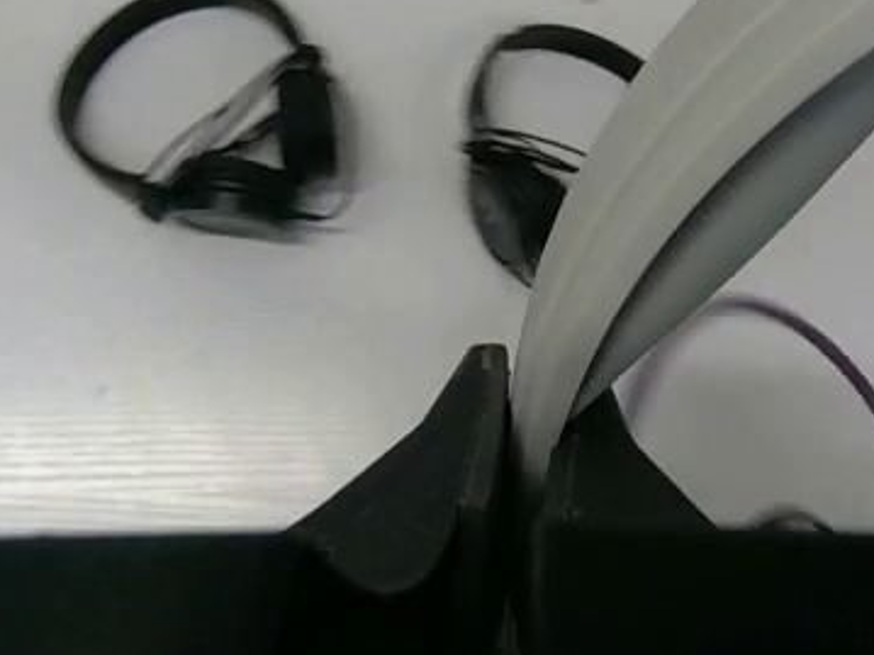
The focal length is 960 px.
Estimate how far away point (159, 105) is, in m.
0.577
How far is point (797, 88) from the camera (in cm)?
9.6
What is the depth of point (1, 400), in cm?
52.1
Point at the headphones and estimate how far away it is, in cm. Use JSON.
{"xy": [203, 183], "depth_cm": 51.7}
